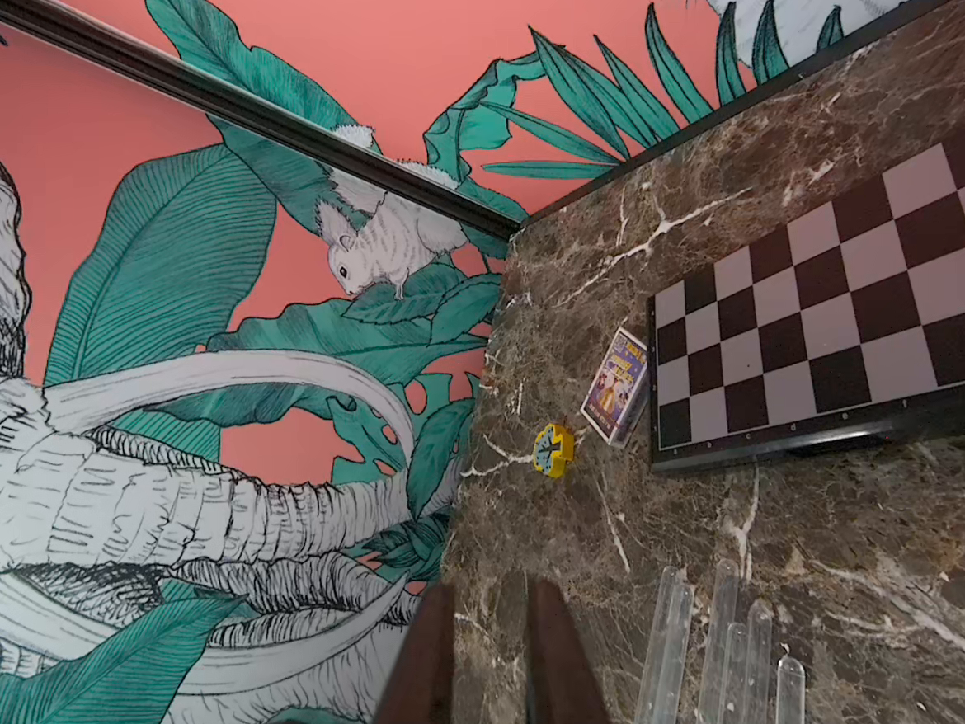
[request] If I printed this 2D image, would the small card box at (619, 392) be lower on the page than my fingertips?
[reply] no
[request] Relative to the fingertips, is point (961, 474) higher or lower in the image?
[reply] higher
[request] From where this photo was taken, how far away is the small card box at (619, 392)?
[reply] 506 millimeters
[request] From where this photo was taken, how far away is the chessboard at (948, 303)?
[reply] 284 millimeters
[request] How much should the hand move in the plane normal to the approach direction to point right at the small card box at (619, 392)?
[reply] 117 millimeters to the right, 223 millimeters down
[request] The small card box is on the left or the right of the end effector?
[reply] right
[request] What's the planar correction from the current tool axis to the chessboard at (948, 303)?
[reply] 235 millimeters to the right, 48 millimeters down
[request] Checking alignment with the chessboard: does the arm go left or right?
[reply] right
